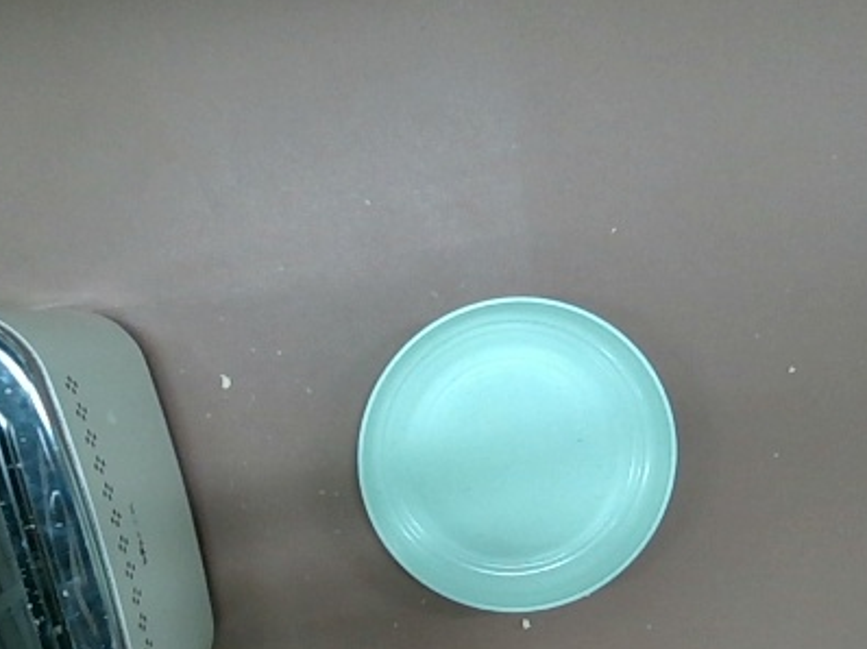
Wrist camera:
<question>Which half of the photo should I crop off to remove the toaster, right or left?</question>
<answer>left</answer>
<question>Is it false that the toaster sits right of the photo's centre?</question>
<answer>yes</answer>
